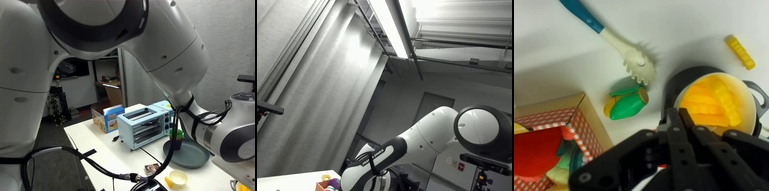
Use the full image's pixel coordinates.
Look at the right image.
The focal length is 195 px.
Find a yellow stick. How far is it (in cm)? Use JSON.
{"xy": [740, 52], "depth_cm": 25.5}
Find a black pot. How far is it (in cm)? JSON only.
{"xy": [679, 84], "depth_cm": 25.8}
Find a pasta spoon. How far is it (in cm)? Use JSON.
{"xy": [639, 62], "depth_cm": 27.2}
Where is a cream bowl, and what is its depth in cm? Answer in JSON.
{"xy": [747, 110], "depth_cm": 18.5}
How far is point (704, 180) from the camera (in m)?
0.087
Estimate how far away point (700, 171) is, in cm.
9.2
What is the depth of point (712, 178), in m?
0.088
